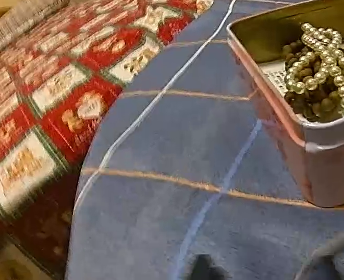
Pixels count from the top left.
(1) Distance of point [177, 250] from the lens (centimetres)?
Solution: 14.0 centimetres
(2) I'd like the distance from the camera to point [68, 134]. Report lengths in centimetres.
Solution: 33.3 centimetres
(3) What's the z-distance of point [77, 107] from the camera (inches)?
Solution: 14.1 inches
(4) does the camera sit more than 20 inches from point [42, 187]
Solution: No
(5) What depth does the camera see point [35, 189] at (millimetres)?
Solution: 307 millimetres
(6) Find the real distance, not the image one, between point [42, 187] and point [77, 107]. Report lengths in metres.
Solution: 0.098 metres
